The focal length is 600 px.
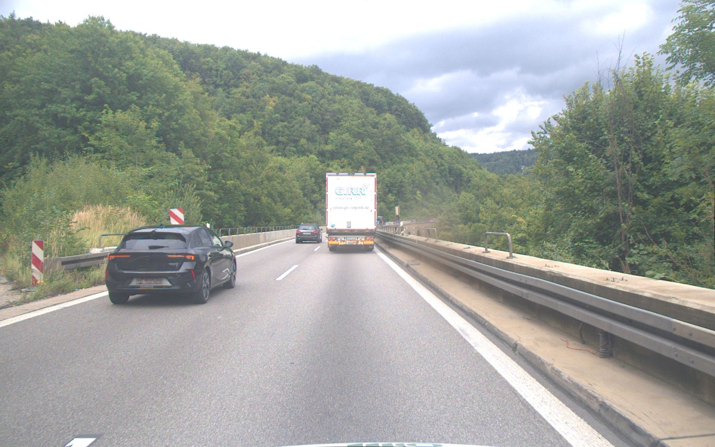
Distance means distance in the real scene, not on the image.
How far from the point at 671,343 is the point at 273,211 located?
72.2 m

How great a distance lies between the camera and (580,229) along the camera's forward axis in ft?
58.2

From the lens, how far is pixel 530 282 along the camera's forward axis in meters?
8.33

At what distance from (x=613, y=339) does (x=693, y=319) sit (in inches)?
52.7

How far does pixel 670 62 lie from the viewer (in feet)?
36.8

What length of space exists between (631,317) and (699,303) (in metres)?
0.69

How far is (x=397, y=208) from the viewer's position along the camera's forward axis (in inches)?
1344

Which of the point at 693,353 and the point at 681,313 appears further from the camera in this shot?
the point at 681,313

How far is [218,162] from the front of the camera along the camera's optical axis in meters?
61.8

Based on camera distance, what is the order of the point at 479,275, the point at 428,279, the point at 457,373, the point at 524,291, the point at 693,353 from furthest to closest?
the point at 428,279 > the point at 479,275 > the point at 524,291 > the point at 457,373 > the point at 693,353

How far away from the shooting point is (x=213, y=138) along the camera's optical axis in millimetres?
58370

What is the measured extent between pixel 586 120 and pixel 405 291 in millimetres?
9557

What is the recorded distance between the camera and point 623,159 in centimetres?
1671

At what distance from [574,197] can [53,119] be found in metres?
50.1

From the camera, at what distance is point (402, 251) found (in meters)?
29.9

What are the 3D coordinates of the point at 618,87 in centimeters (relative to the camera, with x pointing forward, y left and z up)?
(1703, -723, 357)

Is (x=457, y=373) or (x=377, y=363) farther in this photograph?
(x=377, y=363)

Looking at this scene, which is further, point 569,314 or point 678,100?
point 678,100

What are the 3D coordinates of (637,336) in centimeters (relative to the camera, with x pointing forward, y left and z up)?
(532, -243, -98)

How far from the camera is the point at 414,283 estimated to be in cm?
1600

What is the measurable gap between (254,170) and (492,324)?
70.1 meters

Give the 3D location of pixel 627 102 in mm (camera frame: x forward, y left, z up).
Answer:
(17045, -7488, 3159)

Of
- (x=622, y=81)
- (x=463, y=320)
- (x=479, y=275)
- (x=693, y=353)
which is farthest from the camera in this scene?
(x=622, y=81)
